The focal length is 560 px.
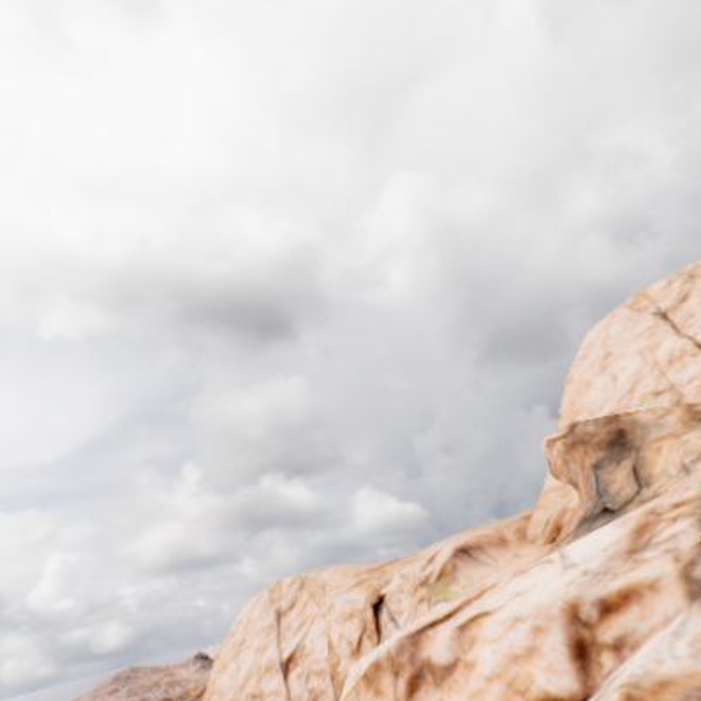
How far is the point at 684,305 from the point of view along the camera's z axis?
35.1 m

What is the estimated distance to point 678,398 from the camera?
32124mm

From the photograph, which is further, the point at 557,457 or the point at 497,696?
the point at 557,457

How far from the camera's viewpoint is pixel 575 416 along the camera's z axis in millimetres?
37371

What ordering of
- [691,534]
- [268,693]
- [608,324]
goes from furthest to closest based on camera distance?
[268,693], [608,324], [691,534]

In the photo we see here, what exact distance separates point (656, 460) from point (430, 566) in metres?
15.2

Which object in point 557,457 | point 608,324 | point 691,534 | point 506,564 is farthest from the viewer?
point 608,324

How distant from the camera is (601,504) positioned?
99.4 feet

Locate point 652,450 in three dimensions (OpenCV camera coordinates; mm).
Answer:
(14433, 4618, 27482)

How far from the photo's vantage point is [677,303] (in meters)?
35.7

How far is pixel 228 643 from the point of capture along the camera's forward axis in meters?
52.6

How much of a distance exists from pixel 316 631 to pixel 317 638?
722mm

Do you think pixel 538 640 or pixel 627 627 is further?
pixel 538 640

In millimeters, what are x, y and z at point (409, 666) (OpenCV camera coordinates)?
(1518, 7991, 15177)

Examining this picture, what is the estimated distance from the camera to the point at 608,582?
13.2m

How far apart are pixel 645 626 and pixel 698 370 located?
24.2 meters

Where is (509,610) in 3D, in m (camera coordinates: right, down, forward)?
(3.84, 6.17, 14.17)

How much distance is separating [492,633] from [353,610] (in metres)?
28.4

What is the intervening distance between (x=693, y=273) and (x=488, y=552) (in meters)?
21.8

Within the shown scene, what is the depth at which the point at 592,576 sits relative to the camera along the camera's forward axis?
44.8 ft

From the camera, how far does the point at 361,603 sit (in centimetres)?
3987

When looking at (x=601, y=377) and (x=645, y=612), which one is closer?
(x=645, y=612)

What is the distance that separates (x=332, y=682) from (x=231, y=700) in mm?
13550
